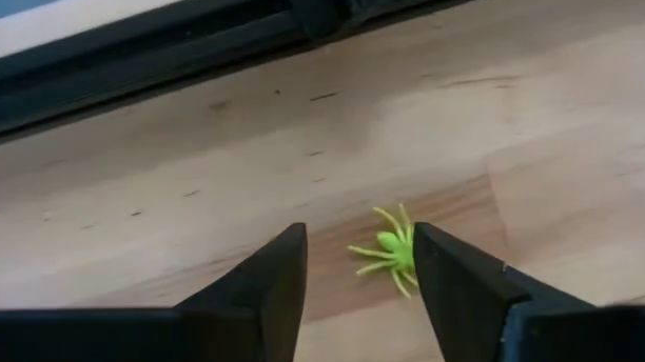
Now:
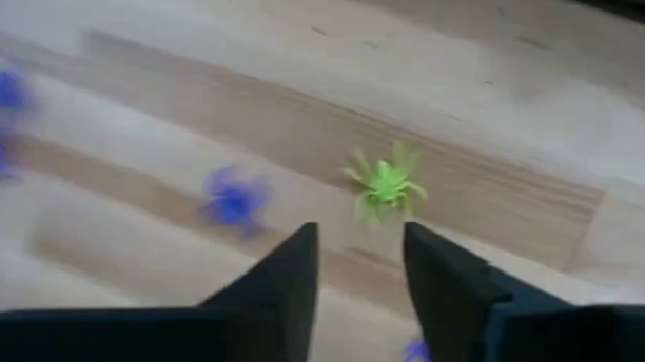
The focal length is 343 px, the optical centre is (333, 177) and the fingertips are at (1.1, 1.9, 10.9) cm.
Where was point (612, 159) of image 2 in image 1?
[470, 141]
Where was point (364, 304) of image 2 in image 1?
out of view
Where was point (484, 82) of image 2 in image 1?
[310, 156]
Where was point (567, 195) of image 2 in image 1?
[459, 198]
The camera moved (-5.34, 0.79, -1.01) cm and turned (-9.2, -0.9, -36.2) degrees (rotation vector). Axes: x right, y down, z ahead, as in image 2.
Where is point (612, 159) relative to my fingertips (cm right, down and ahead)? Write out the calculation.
Match in image 1: (470, 141)
Lens distortion: small
Without the rotation = (470, 141) rotated by (9.2, 0.9, 36.2) degrees = (489, 180)
Shift in x = 489 - 612 = -123 px
Pixels from centre = 489 - 333 = 156 px
Depth = (focal length * move right - pixels from centre * move ahead) / shift = (343 * (-5.34) - 156 * (-1.01)) / (-123) = (-1831.62 - (-157.56)) / (-123) = -1674.06 / (-123) = 13.6 cm
Right of the camera = (x - centre x) * depth / focal length = (612 - 333) * 13.6 / 343 = 11.1 cm
Down from the camera = (y - centre y) * depth / focal length = (159 - 177) * 13.6 / 343 = -0.7 cm
From the fingertips = (right, down, depth) - fingertips = (11.1, -0.7, 13.6) - (1.1, 1.9, 10.9) = (10.0, -2.6, 2.7) cm
Between the fingers? no
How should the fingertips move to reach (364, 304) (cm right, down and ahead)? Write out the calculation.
Match in image 1: out of view, so can't triangulate
Depth by eye ≈ 15.1 cm
Right of the camera = (x - centre x) * depth / focal length = (364 - 333) * 15.1 / 343 = 1.4 cm
Down from the camera = (y - centre y) * depth / focal length = (304 - 177) * 15.1 / 343 = 5.6 cm
From the fingertips = (right, down, depth) - fingertips = (1.4, 5.6, 15.1) - (1.1, 1.9, 10.9) = (0.3, 3.7, 4.2) cm
Between the fingers? no
